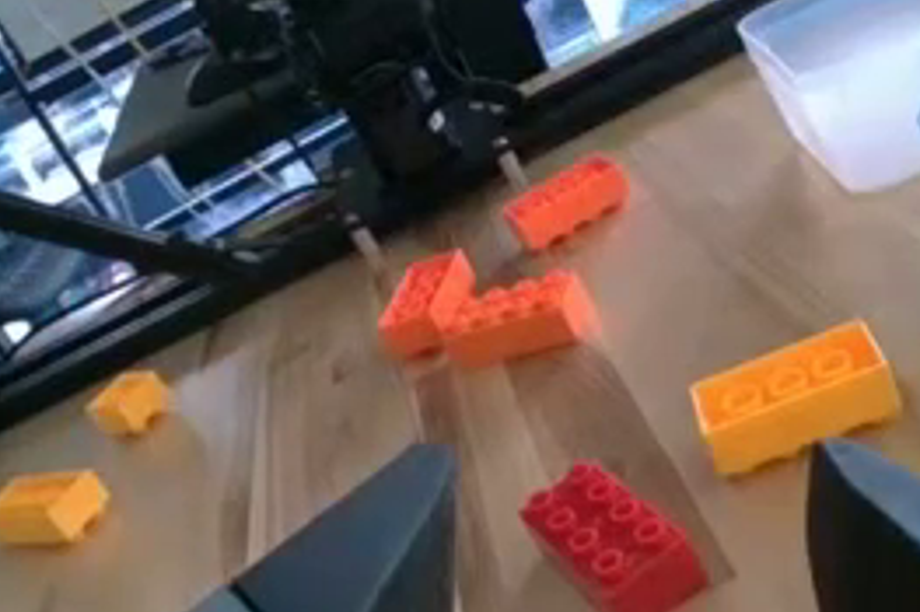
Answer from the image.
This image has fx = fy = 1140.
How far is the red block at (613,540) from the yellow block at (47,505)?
33.3 centimetres
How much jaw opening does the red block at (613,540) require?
3.4 centimetres
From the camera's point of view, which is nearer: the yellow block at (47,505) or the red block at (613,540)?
the red block
